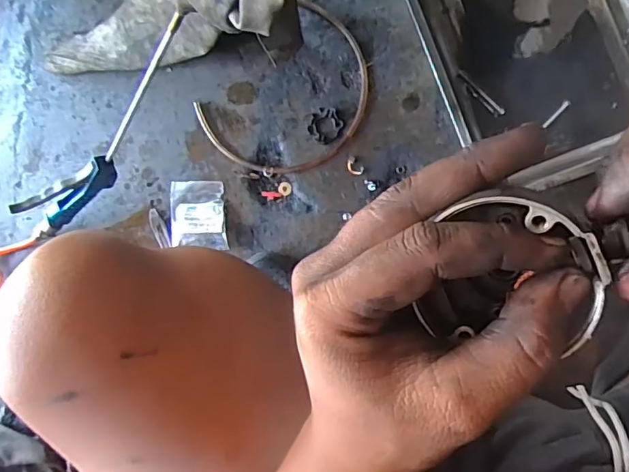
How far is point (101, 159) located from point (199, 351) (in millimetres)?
403

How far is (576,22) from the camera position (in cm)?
60.6

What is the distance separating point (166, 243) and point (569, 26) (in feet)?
1.834

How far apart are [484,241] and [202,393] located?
0.163m

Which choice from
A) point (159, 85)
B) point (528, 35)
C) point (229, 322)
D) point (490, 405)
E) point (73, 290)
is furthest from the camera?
point (159, 85)

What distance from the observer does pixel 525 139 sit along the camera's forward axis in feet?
0.578

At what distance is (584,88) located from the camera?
23.80 inches

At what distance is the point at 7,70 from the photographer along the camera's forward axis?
0.722 meters

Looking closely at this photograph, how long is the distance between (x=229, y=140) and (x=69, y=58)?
25.3 centimetres

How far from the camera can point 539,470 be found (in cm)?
33.1

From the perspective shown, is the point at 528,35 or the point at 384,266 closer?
the point at 384,266

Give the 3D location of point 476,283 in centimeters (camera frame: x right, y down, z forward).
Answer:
(6.3, 1.8, 20.0)

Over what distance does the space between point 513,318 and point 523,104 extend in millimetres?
523

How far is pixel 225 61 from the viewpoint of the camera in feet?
2.196

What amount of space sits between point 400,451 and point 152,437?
5.06 inches

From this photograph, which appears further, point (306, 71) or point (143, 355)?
point (306, 71)

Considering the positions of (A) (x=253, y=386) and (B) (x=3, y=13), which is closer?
(A) (x=253, y=386)

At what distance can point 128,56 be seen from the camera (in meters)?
0.674

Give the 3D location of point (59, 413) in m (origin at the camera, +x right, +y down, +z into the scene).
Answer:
(-0.120, 0.083, 0.241)

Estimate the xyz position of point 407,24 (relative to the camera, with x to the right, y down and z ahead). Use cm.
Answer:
(11.3, -25.8, 63.1)

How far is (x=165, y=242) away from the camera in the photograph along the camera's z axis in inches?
26.41

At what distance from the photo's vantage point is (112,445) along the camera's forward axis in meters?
0.246

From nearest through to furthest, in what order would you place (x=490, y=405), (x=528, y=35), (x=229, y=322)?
(x=490, y=405)
(x=229, y=322)
(x=528, y=35)
